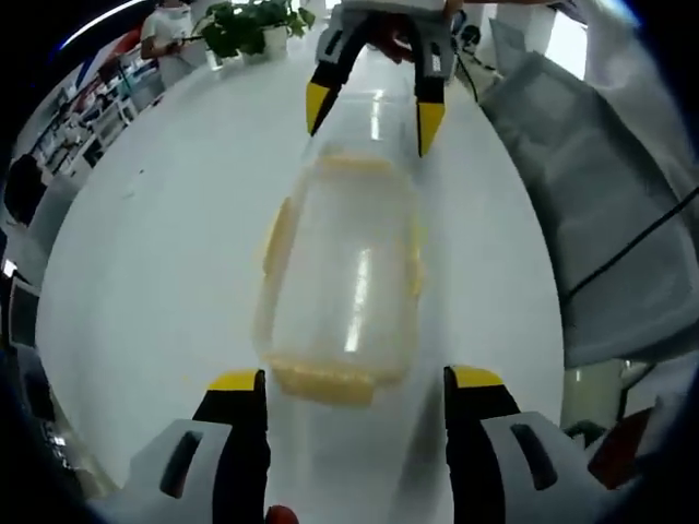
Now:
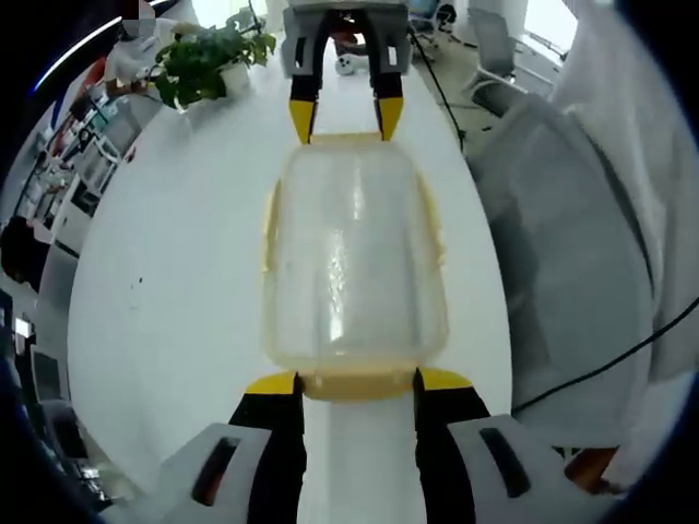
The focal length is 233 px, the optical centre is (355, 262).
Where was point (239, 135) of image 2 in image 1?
[272, 74]
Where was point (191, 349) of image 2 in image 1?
[170, 215]
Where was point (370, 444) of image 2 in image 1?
[381, 337]
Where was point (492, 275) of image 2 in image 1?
[512, 174]
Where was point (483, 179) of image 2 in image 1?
[495, 119]
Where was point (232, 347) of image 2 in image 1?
[218, 203]
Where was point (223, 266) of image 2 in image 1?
[236, 142]
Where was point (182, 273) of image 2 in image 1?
[190, 154]
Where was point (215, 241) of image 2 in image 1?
[233, 129]
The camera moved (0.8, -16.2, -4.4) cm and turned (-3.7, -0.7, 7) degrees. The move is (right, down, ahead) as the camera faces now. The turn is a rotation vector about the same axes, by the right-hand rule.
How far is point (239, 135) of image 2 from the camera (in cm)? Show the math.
Match in image 1: (272, 74)
Lens distortion: too large to triangulate
Depth by eye ≈ 40.3 cm
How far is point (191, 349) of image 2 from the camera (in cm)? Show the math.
Match in image 1: (170, 215)
Lens distortion: too large to triangulate
Depth by eye ≈ 24.5 cm
